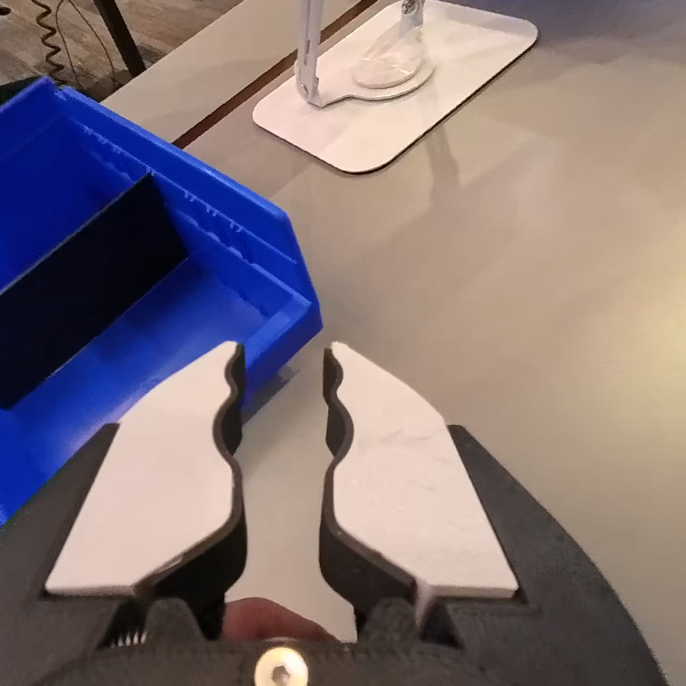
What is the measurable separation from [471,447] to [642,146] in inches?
13.48

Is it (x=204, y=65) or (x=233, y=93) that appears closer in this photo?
(x=233, y=93)

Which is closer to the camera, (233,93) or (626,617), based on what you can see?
(626,617)

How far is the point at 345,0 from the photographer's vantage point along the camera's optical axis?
525 mm

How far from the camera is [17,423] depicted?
0.899ft

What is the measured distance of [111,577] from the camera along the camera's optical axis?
0.182 feet

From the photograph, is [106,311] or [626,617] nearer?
[626,617]

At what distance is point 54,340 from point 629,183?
0.410 metres

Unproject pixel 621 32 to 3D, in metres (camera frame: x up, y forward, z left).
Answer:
(0.249, 0.413, -0.221)

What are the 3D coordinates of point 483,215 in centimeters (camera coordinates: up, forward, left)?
(8.7, 32.7, -9.4)

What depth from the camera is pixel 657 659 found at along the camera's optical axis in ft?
0.607

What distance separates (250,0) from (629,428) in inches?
25.05

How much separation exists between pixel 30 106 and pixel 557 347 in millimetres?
415

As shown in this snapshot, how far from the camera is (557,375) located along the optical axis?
0.256 meters

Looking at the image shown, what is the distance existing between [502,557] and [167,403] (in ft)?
0.240

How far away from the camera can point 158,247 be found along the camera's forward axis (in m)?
0.311

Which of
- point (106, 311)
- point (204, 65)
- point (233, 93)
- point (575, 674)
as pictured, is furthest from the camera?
point (204, 65)

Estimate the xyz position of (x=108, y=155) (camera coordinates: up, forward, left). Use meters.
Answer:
(0.144, 0.323, 0.185)

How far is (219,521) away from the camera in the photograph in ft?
0.218

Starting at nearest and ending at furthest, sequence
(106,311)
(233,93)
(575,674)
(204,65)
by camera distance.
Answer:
(575,674) → (106,311) → (233,93) → (204,65)

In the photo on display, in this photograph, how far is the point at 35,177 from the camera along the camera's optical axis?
0.338m

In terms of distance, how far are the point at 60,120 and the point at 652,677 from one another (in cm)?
44.8

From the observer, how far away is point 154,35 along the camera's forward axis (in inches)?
87.08
